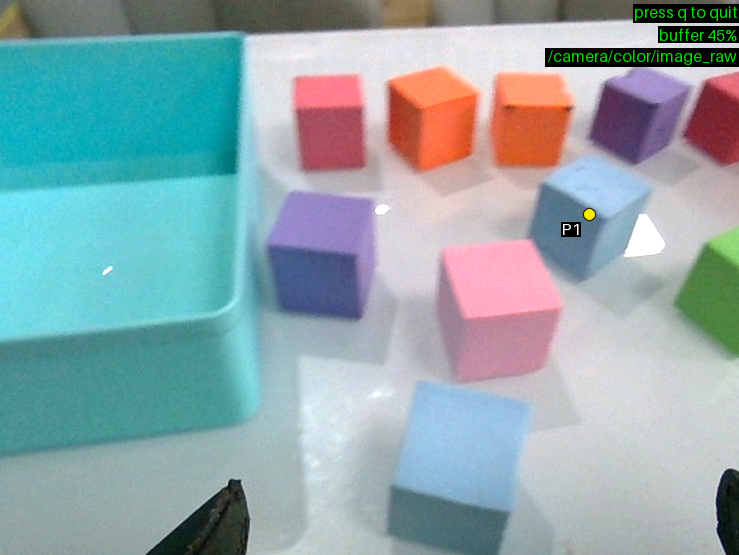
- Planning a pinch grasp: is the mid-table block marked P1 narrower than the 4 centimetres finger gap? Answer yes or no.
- No
